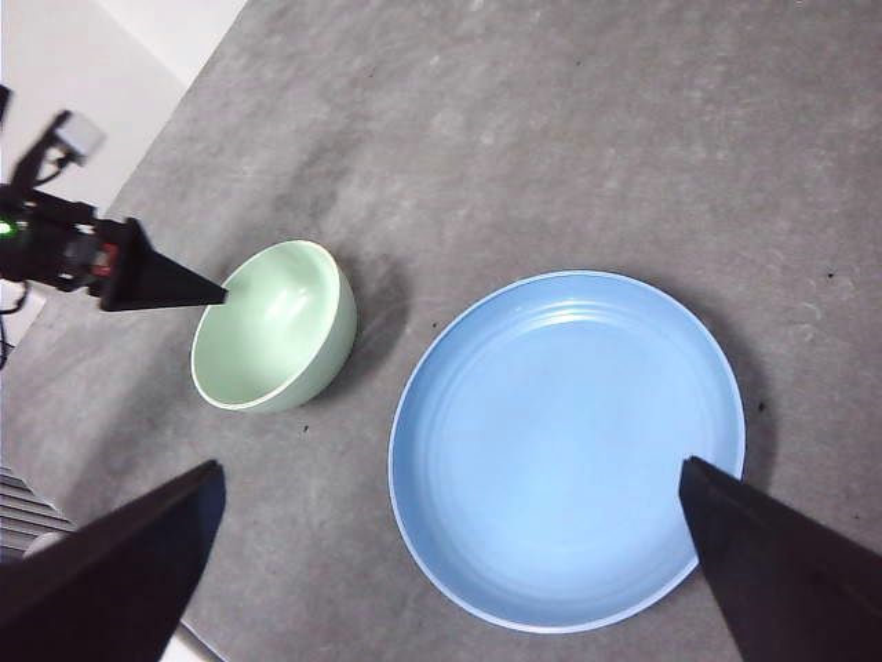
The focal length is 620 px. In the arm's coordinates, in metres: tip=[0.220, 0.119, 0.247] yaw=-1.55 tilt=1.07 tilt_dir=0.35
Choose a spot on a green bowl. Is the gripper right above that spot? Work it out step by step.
Green bowl: at (273, 345)
Where the gripper would land: (701, 641)
Error right in the picture ~ -0.282 m
Error up in the picture ~ 0.231 m
Picture right, in the arm's axes = (cos(yaw), sin(yaw)) = (cos(-1.55), sin(-1.55)) = (0.021, -1.000)
Picture up, in the arm's axes = (-sin(yaw), cos(yaw)) = (1.000, 0.021)
Move = error right * picture right + error up * picture up = -0.282 * (0.021, -1.000) + 0.231 * (1.000, 0.021) = (0.225, 0.287) m
New position = tip + move = (0.220, 0.119) + (0.225, 0.287) = (0.445, 0.406) m
Length of the move = sqrt(0.225**2 + 0.287**2) = 0.365 m
Lined up (within 0.02 m)? 0.365 >= 0.02, so no
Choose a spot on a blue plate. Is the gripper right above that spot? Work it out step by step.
Blue plate: at (556, 407)
Where the gripper would land: (701, 641)
Error right in the picture ~ -0.053 m
Error up in the picture ~ 0.126 m
Picture right, in the arm's axes = (cos(yaw), sin(yaw)) = (cos(-1.55), sin(-1.55)) = (0.021, -1.000)
Picture up, in the arm's axes = (-sin(yaw), cos(yaw)) = (1.000, 0.021)
Move = error right * picture right + error up * picture up = -0.053 * (0.021, -1.000) + 0.126 * (1.000, 0.021) = (0.125, 0.056) m
New position = tip + move = (0.220, 0.119) + (0.125, 0.056) = (0.345, 0.175) m
Length of the move = sqrt(0.125**2 + 0.056**2) = 0.137 m
Lined up (within 0.02 m)? 0.137 >= 0.02, so no
